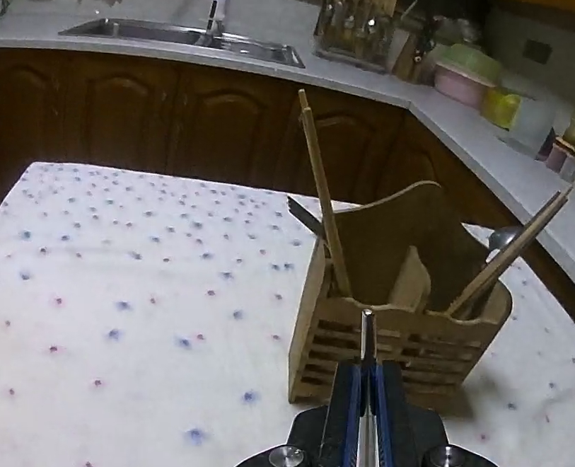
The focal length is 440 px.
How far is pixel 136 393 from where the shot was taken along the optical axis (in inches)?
12.25

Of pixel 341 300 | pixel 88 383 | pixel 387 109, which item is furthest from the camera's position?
pixel 387 109

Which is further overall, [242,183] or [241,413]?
[242,183]

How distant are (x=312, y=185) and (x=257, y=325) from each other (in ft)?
3.495

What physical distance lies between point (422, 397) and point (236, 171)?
113.3 cm

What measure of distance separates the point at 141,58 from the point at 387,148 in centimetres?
82.6

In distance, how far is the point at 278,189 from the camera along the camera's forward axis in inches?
56.47

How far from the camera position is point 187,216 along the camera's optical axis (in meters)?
0.536

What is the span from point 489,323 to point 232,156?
3.783 feet

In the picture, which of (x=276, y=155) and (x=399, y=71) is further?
(x=399, y=71)

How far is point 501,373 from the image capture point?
408 millimetres

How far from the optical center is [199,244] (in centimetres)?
49.3

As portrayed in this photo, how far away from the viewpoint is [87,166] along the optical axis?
0.584m

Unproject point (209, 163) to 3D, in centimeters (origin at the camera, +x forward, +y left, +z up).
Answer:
(135.9, 24.9, 22.2)

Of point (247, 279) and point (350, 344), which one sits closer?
point (350, 344)

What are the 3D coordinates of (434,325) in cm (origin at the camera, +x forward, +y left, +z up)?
(29.3, -10.3, -6.5)

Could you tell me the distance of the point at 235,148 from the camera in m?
1.345

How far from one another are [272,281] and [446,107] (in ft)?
3.854

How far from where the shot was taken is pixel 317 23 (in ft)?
4.870

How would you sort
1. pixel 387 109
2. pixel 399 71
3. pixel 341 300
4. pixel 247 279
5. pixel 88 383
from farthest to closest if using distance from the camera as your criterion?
pixel 399 71, pixel 387 109, pixel 247 279, pixel 88 383, pixel 341 300

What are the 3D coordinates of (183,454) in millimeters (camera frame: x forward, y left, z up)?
(276, 79, -153)

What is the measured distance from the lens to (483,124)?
4.372 ft

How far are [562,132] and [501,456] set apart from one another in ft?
4.374
